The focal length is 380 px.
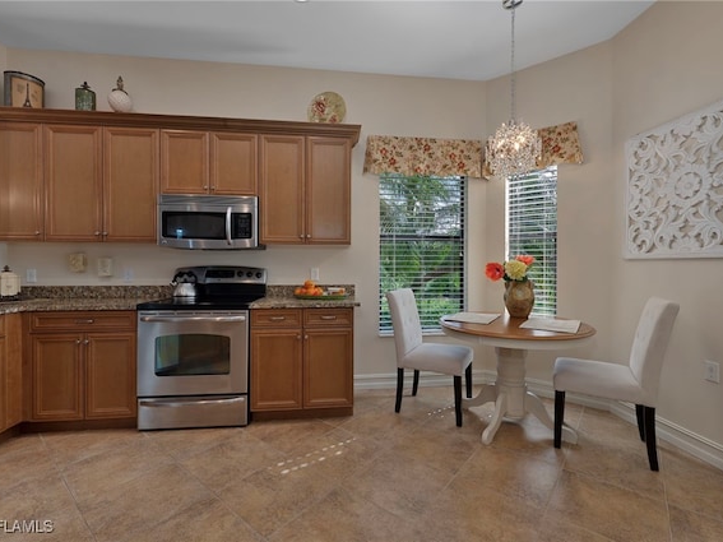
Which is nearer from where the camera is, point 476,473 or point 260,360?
point 476,473

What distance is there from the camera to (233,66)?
3431 millimetres

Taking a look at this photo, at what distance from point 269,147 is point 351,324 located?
5.19 ft

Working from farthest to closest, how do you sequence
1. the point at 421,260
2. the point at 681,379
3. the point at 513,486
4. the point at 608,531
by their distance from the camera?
the point at 421,260, the point at 681,379, the point at 513,486, the point at 608,531

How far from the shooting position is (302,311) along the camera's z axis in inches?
114

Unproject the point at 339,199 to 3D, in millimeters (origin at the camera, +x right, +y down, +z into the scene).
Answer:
(-179, -602, 3174)

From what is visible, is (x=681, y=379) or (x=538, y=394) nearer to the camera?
(x=681, y=379)

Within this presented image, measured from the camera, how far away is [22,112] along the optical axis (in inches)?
113

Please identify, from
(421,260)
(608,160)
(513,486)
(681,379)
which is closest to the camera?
(513,486)

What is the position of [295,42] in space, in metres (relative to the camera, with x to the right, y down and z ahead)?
(-0.54, -1.88, 3.12)

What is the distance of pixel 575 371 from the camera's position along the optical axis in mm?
2368

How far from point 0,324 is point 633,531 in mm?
3765

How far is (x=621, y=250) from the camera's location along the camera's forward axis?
2917 millimetres

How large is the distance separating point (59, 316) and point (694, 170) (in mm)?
4349

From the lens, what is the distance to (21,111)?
9.41 ft

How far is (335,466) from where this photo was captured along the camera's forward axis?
2.24 metres

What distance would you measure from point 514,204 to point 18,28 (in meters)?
4.33

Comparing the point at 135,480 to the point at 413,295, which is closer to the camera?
the point at 135,480

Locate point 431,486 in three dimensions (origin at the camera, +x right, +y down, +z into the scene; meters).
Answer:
(0.38, 1.16, 2.02)

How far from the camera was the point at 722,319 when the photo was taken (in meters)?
2.15

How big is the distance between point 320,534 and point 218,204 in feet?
7.73

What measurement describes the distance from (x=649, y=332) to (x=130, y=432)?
137 inches

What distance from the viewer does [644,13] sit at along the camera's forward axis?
268 centimetres
